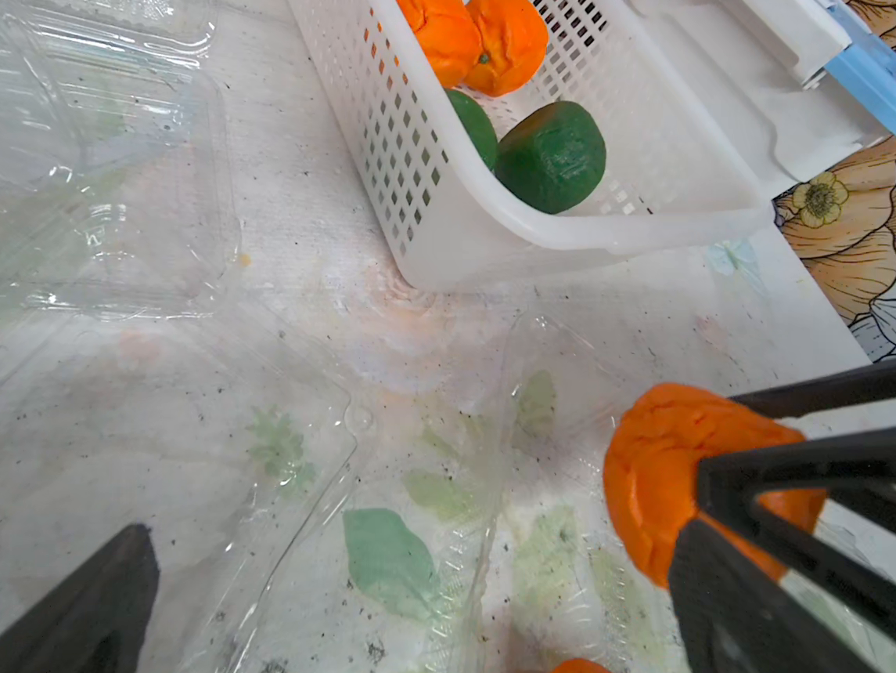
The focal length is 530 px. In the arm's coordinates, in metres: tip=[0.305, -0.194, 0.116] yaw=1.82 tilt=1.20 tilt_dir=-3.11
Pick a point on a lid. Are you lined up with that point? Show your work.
Lid: at (821, 23)
Spot straight below the gripper: (260, 622)
Gap right in the picture ≈ 0.271 m
Gap up in the picture ≈ 0.313 m
Picture right, in the arm's axes = (cos(yaw), sin(yaw)) = (cos(1.82), sin(1.82)) = (-0.247, 0.969)
Picture up, in the arm's axes = (-sin(yaw), cos(yaw)) = (-0.969, -0.247)
Move = gap right * picture right + gap up * picture up = 0.271 * (-0.247, 0.969) + 0.313 * (-0.969, -0.247) = (-0.370, 0.185) m
Goal = tip + move = (0.305, -0.194) + (-0.370, 0.185) = (-0.065, -0.009) m
Distance to move = sqrt((-0.370)^2 + 0.185^2) = 0.414 m
Lined up (within 0.02 m)? 0.414 >= 0.02, so no
